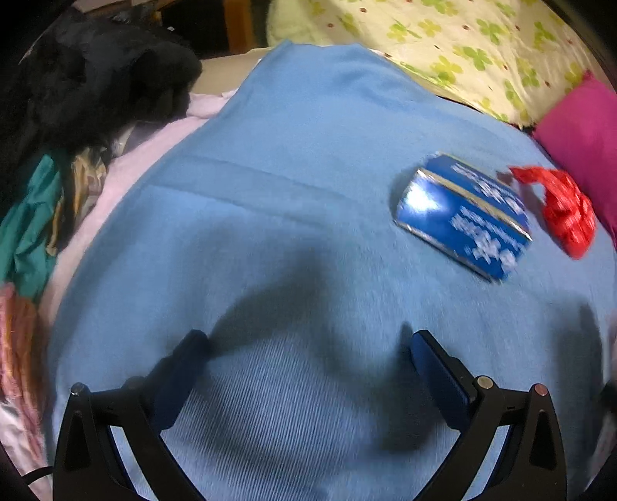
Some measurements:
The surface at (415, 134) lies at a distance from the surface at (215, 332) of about 28.8 cm.
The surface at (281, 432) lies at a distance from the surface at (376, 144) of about 24.9 cm.
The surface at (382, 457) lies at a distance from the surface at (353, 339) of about 6.2 cm.
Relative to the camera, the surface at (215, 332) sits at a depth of 11.5 cm.
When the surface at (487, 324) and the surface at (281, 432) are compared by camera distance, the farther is the surface at (487, 324).
